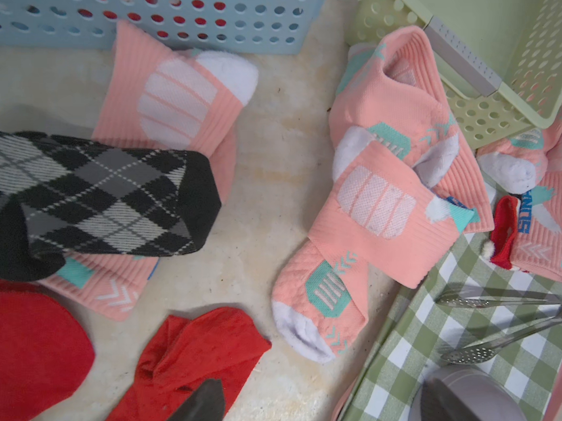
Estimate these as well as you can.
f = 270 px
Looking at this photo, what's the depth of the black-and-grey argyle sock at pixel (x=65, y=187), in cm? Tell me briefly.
Estimated at 20.1 centimetres.
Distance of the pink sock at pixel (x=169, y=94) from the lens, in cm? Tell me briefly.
Depth: 20.8 centimetres.
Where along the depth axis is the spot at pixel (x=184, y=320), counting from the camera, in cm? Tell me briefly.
It's 22.6 centimetres away.
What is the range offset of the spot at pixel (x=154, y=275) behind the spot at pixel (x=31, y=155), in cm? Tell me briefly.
My estimate is 3.3 centimetres.
